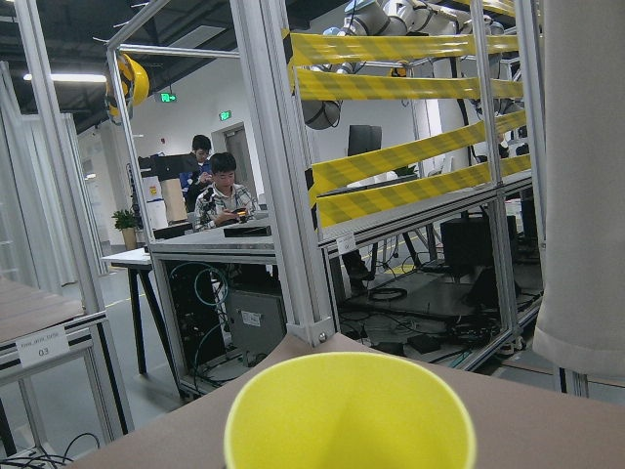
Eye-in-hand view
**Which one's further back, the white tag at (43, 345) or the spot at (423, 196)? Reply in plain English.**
The spot at (423, 196) lies farther out.

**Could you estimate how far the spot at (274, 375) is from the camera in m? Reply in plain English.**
0.191 meters.

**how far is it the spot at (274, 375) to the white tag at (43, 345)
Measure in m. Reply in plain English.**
About 0.810 meters.

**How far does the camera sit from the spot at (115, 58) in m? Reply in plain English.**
Around 2.046 meters.

